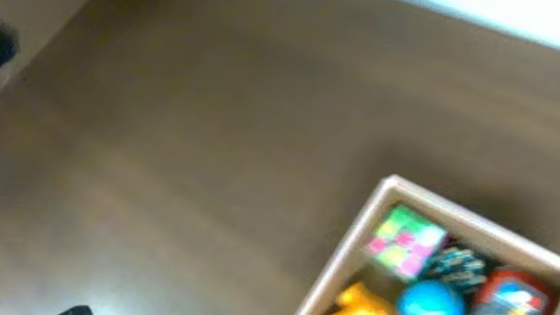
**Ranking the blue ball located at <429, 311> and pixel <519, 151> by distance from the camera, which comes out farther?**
Pixel <519, 151>

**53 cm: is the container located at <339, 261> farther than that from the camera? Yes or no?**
No

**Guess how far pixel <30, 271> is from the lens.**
About 66.5 cm

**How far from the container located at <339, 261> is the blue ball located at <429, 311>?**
About 9.5 cm

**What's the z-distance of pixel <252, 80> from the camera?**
About 69.9 cm

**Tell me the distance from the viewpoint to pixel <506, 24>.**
About 60.1 cm

